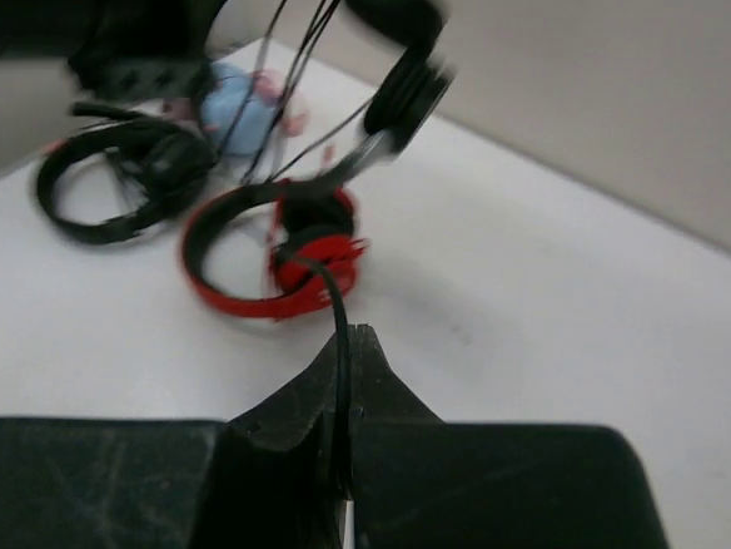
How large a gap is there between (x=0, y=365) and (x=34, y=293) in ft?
0.258

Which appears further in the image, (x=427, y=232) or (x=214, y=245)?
(x=427, y=232)

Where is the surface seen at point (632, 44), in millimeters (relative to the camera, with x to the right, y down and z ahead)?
(288, -248, 519)

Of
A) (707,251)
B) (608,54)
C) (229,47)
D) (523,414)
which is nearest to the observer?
(523,414)

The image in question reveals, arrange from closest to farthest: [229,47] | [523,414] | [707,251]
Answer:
[523,414], [707,251], [229,47]

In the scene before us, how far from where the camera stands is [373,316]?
509 millimetres

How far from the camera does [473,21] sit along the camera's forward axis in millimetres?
606

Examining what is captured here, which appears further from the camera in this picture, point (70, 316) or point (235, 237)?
point (235, 237)

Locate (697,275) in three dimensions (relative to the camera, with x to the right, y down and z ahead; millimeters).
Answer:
(399, 1, 577)

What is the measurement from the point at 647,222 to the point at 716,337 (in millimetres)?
171

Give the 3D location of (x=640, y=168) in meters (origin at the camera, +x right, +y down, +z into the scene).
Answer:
(0.343, -0.132, 0.603)

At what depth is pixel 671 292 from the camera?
1.830 feet

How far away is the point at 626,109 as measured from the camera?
1.860ft

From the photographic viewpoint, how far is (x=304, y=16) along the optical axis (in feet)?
2.473

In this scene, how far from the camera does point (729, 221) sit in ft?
1.901

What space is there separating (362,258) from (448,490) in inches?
20.61

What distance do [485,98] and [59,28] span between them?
0.579 meters

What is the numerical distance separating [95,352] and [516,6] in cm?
58.6

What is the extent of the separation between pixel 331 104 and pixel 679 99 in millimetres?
445

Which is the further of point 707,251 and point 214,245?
point 707,251

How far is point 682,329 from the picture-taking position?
0.529 meters

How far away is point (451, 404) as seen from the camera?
45.6 cm

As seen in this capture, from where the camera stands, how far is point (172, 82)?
0.256 m
